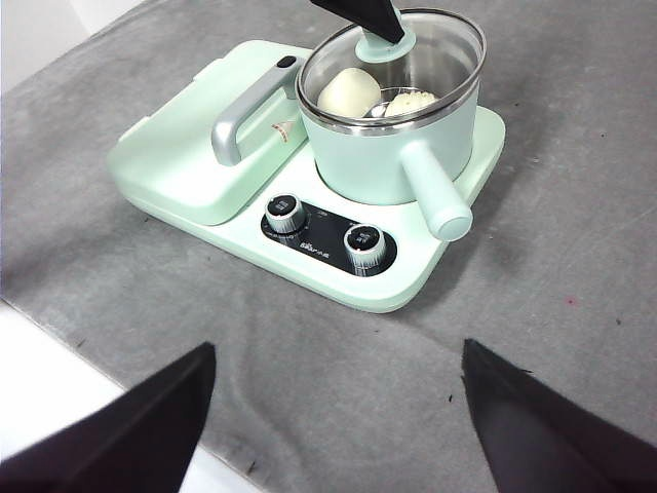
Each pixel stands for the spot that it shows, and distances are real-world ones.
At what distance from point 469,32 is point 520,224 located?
0.608 feet

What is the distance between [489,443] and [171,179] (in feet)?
1.318

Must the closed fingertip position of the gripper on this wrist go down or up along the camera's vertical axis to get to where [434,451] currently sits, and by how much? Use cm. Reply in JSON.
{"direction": "down", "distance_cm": 12.0}

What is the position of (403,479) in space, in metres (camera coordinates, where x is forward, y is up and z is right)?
(0.328, -0.165, 0.047)

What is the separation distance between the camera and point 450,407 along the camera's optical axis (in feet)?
1.158

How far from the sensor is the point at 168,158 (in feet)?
1.509

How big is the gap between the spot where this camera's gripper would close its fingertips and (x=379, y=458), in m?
0.251

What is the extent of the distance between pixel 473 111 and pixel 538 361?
209mm

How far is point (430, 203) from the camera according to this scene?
1.054 ft

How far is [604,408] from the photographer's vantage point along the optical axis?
0.336 meters

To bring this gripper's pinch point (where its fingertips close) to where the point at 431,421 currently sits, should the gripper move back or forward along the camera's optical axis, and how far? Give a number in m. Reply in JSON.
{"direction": "forward", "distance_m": 0.225}

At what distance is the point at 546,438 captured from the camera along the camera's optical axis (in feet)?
0.263

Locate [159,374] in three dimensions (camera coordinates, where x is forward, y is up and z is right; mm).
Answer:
(102, -29, -39)

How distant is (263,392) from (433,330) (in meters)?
0.152

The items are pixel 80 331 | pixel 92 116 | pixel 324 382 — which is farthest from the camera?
pixel 92 116

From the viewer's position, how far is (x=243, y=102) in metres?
0.435

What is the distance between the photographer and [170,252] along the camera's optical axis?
1.647 ft

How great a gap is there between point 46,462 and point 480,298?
378 millimetres

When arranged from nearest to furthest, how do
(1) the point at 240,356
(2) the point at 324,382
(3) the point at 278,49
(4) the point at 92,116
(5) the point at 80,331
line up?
(2) the point at 324,382 → (1) the point at 240,356 → (5) the point at 80,331 → (3) the point at 278,49 → (4) the point at 92,116

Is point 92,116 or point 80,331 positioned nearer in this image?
point 80,331

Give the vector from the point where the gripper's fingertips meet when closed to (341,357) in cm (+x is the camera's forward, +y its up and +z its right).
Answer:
(26.9, -6.6, 0.3)

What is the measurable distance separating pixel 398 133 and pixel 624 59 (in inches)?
16.38

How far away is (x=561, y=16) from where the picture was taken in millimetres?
665

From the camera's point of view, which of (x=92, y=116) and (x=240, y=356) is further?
(x=92, y=116)

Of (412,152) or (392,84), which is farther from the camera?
(392,84)

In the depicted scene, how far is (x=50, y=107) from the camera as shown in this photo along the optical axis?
74.4 centimetres

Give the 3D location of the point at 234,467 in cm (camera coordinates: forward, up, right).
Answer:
(35.1, -16.8, -7.7)
